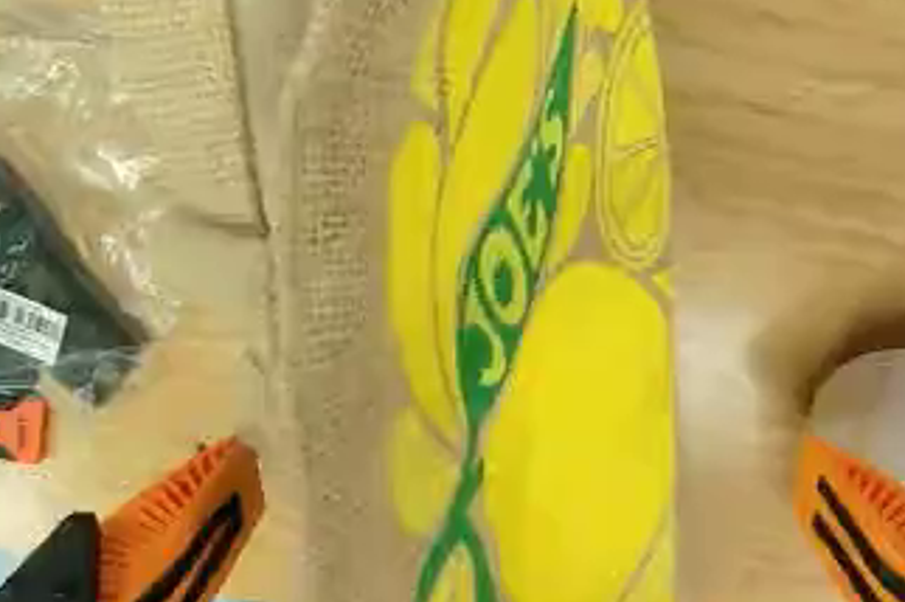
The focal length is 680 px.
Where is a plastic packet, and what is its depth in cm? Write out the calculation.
Location: (46, 285)
Endpoints: (22, 392), (103, 58)
Apparent span = √((103 - 22)² + (392 - 58)²) = 344 px
True span ≈ 21.0 cm
Depth = focal length · true span / apparent span = 680 · 21.0 / 344 = 41.5 cm
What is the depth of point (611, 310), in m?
0.300
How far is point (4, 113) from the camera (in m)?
0.393
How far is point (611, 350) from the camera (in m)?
0.303
